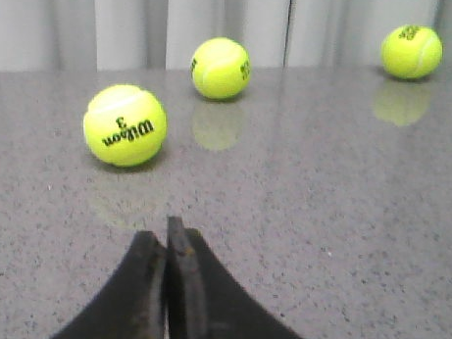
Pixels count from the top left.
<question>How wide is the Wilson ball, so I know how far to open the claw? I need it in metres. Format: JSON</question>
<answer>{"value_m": 0.069}</answer>
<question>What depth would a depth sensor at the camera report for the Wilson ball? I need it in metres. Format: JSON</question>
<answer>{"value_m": 0.373}</answer>
